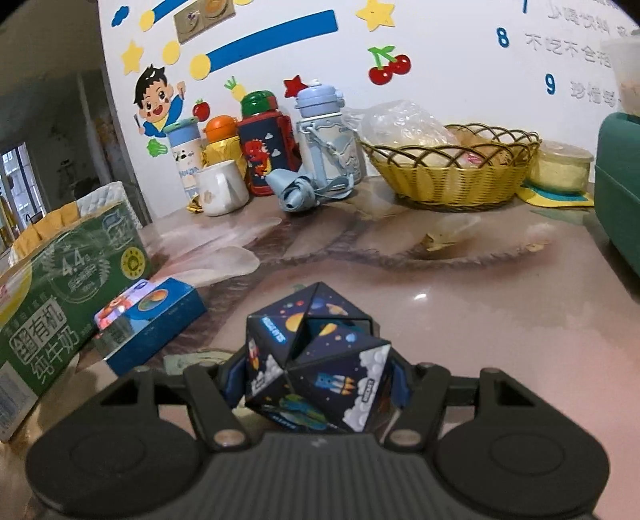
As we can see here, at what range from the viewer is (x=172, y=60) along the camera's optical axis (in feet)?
1.668

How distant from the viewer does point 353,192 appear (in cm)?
45.1

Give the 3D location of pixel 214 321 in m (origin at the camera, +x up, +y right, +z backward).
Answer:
(-0.035, -0.088, -0.238)

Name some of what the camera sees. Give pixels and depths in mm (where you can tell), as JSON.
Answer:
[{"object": "yellow wire basket", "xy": [451, 168]}, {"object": "dark blue space-print folding cube", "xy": [320, 360], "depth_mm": 102}, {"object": "green milk carton box", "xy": [60, 288]}, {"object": "blue flat toy box", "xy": [150, 324], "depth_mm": 209}, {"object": "lidded tub", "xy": [563, 166], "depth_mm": 278}]

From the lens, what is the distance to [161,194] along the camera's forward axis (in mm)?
767

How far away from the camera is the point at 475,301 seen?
0.193 m

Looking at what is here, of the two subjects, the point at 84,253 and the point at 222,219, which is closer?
the point at 84,253

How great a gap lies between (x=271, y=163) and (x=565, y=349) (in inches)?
20.25

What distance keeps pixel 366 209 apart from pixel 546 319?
26.5 cm

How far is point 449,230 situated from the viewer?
11.36 inches

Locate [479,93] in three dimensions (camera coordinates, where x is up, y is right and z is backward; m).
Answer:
(0.319, 0.274, -0.381)

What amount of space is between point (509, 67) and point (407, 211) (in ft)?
1.145

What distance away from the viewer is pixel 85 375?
7.92 inches

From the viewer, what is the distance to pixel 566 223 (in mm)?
253

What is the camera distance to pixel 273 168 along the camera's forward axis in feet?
1.689

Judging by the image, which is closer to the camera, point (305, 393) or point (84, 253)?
point (305, 393)

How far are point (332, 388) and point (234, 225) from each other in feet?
1.239
